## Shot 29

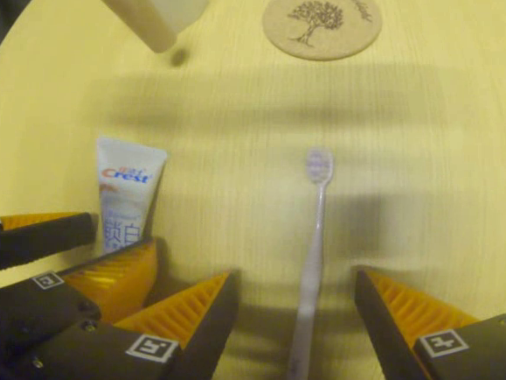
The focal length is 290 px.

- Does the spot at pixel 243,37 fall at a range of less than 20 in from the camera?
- yes
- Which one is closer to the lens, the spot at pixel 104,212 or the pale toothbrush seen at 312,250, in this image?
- the pale toothbrush seen at 312,250
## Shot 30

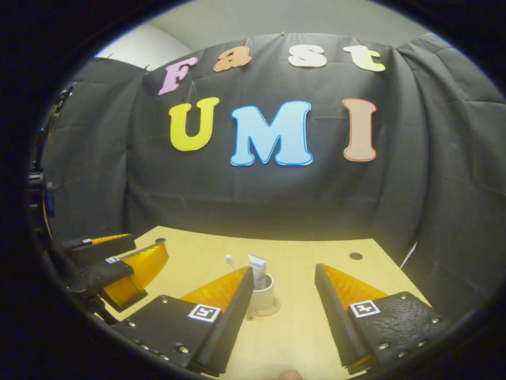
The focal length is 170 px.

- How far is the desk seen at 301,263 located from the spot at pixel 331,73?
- 38.0 in
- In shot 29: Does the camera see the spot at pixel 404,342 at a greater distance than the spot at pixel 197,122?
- no
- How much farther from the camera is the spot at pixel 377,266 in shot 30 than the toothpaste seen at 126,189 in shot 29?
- 9.2 in
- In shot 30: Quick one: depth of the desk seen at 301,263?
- 20.9 in
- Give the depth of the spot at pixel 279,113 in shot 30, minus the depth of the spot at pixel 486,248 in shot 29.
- 21.1 in
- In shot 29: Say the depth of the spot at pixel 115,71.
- 8.7 in
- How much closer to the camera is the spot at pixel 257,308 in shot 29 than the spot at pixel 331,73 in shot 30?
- 15.7 in
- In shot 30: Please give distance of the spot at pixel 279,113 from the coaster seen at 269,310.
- 31.6 in
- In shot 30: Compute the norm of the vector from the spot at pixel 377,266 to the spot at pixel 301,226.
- 15.4 in
